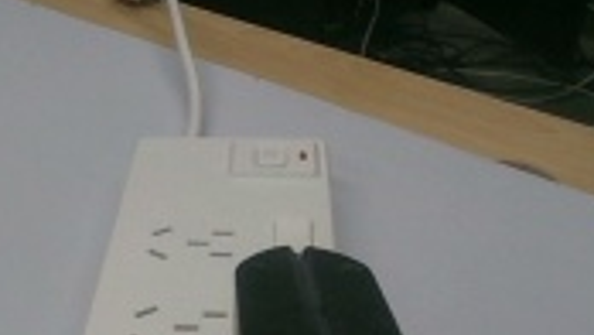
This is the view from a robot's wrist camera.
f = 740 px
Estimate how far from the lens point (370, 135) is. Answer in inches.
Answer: 15 in
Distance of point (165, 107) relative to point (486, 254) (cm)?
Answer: 19 cm
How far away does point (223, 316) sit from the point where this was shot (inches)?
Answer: 10 in
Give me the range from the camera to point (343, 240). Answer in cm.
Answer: 32 cm
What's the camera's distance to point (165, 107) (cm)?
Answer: 41 cm
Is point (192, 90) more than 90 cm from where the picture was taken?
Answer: no
